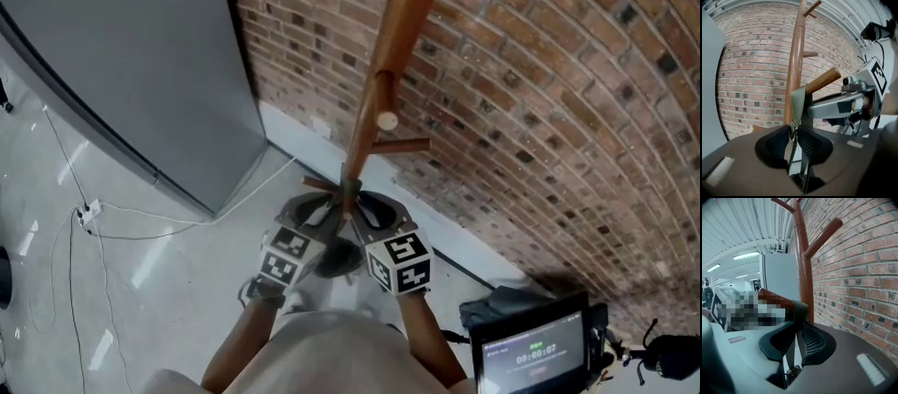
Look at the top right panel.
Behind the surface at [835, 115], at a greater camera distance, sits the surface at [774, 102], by 347 mm.
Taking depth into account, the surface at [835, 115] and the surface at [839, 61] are 859 mm apart.
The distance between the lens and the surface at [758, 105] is 388 mm.
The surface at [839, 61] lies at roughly 612 mm from the camera.
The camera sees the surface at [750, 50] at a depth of 285 mm.
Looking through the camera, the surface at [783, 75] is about 420 mm away.
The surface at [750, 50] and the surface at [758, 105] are 460 mm apart.
